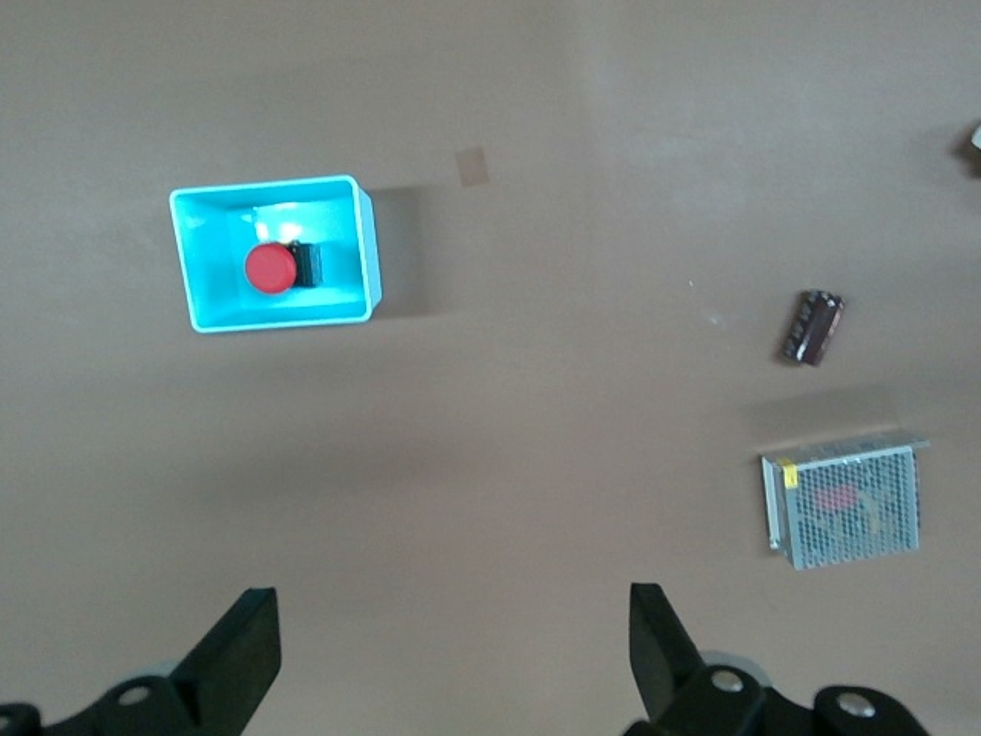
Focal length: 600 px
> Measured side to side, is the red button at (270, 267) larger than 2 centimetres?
yes
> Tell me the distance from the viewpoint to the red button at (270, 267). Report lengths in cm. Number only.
44.5
